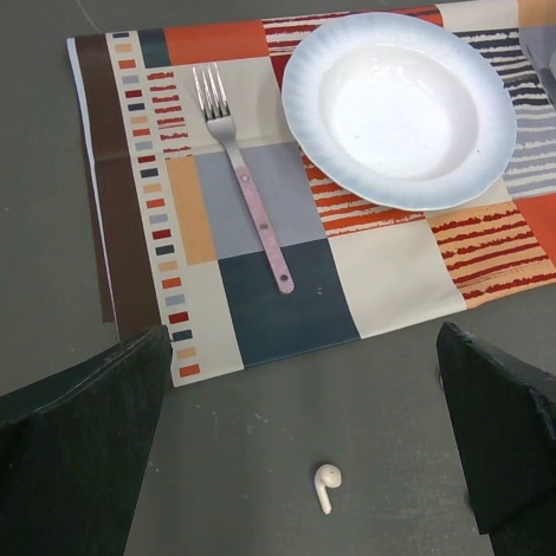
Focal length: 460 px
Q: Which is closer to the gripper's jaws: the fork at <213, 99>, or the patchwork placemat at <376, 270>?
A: patchwork placemat
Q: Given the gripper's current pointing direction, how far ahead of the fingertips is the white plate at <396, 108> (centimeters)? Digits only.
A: 32
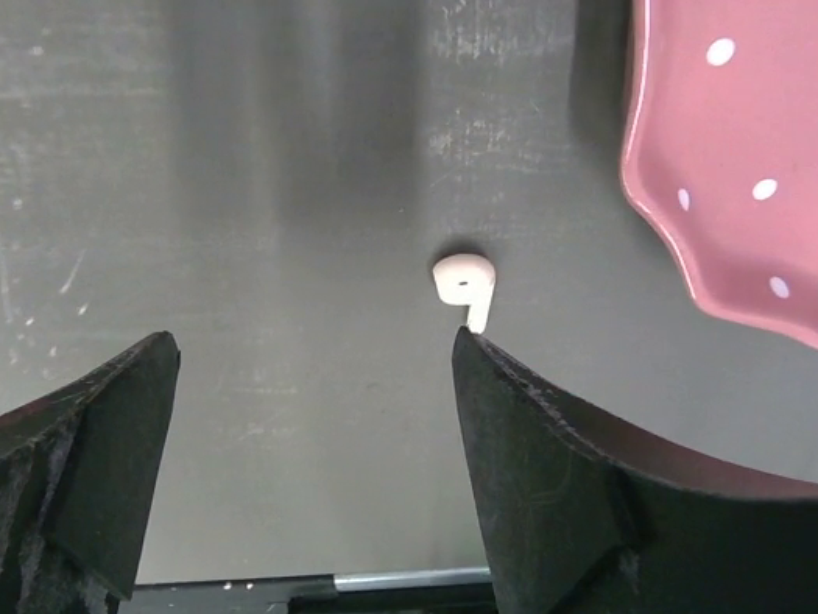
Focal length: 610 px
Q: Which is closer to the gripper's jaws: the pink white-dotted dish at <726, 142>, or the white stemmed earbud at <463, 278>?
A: white stemmed earbud
